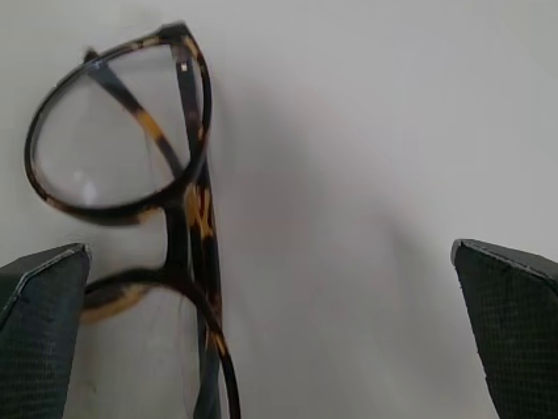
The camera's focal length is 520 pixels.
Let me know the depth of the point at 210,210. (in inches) 5.5 in
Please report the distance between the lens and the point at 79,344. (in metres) 0.113 m
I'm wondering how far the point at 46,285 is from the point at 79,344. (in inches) 1.7 in
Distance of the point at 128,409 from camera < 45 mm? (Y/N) N
